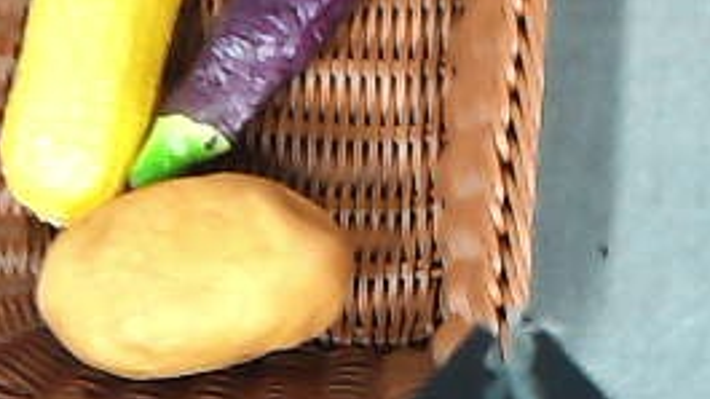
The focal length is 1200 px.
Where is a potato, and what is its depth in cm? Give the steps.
Pixel: (194, 271)
Edge pixels: (42, 312), (343, 237)
Apparent size = √((343 - 42)² + (312 - 237)²) = 310 px
Real size ≈ 8.7 cm
Distance = focal length · real size / apparent size = 1200 · 8.7 / 310 = 33.7 cm
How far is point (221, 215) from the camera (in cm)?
33.8
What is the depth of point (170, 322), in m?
0.335
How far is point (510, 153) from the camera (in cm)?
34.1
